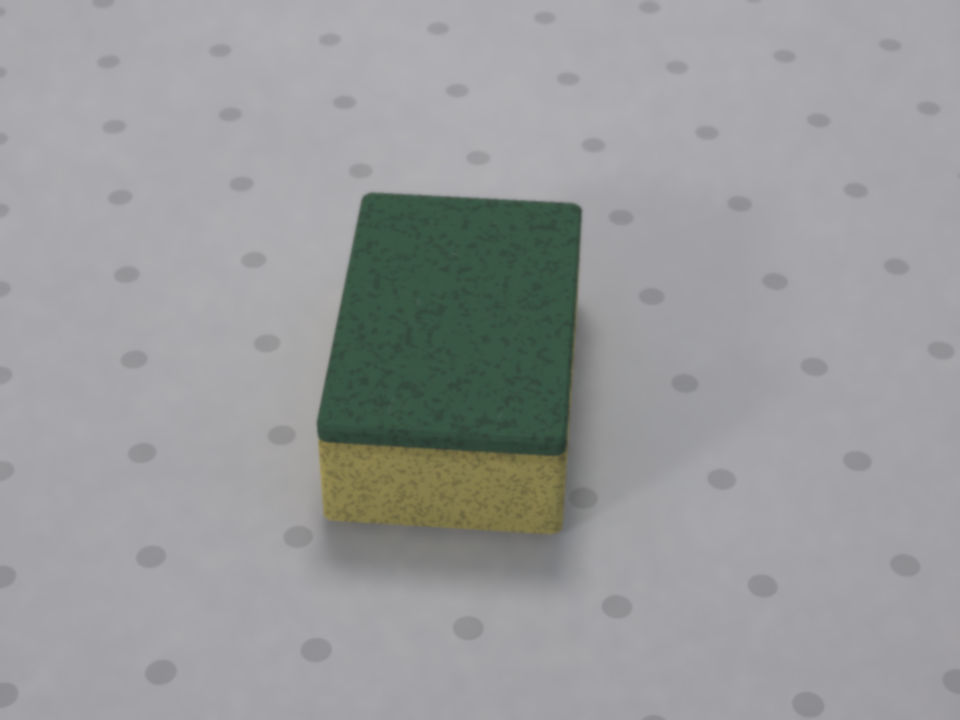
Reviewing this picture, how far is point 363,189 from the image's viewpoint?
0.590 meters

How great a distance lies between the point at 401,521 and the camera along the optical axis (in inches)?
19.16

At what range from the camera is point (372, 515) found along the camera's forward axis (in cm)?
48.6

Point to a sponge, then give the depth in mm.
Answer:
(453, 365), 483 mm

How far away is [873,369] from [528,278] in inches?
3.96

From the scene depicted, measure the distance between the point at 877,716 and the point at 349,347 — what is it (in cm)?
15.4

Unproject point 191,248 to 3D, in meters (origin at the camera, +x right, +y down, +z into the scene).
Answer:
(-0.084, -0.032, 0.569)

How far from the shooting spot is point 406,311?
49.7 centimetres

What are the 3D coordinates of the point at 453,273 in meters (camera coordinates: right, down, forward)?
(-0.007, -0.022, 0.508)

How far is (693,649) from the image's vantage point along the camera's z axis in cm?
46.2

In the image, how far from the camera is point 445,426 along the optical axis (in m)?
0.467

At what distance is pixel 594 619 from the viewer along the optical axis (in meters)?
0.468

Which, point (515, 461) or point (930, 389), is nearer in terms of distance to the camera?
point (515, 461)

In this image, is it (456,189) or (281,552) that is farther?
(456,189)

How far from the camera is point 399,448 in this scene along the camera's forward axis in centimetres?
47.1

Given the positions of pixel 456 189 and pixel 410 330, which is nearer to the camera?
pixel 410 330

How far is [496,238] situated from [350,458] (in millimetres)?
81

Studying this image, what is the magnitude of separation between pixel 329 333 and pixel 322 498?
0.231ft
